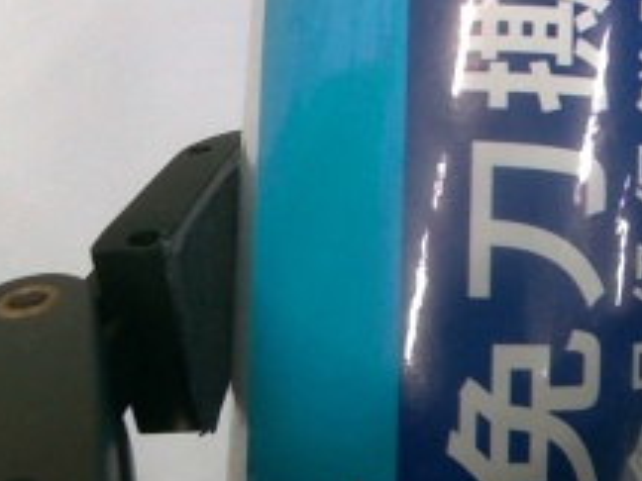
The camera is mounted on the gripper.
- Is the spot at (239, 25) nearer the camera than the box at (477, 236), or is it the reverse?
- the box at (477, 236)
